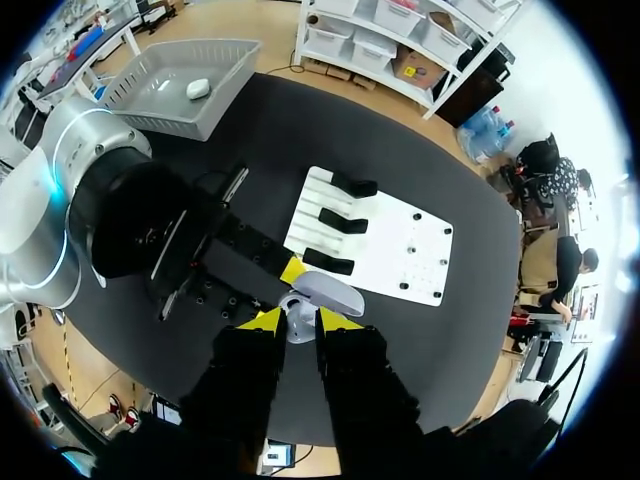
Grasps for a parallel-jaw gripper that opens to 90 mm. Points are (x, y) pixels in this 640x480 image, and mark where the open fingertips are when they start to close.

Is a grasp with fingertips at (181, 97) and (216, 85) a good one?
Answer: Yes

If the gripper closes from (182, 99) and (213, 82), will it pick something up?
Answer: Yes

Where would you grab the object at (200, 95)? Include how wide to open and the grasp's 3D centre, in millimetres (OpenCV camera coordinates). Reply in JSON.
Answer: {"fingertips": [[183, 96], [215, 87]], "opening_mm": 71, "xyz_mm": [-225, -293, 323]}

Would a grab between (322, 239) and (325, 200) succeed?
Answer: Yes

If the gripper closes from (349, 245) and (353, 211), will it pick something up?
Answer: Yes

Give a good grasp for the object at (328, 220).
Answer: [[335, 238], [342, 211]]

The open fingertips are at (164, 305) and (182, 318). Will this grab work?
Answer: Yes

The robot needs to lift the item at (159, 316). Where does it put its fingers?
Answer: [[162, 296], [189, 313]]

